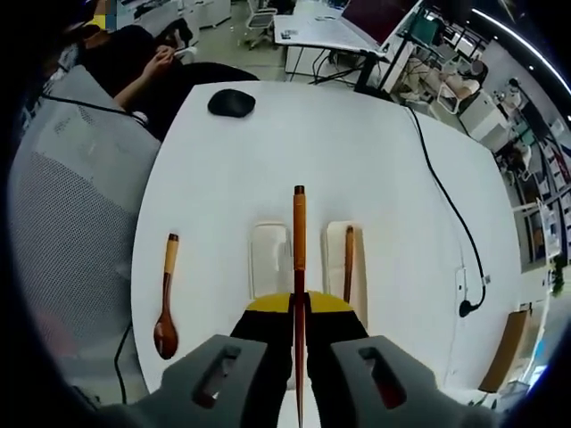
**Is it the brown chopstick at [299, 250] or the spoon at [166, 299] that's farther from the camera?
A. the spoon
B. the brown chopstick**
A

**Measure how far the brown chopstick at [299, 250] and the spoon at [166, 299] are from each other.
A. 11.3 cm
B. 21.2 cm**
B

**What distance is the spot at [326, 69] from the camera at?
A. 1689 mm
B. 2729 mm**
A

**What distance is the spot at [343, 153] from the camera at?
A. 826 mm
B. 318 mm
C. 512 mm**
B

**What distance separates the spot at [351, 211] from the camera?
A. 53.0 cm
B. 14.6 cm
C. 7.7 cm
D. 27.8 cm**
D

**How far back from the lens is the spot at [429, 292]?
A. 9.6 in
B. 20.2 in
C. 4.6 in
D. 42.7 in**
A

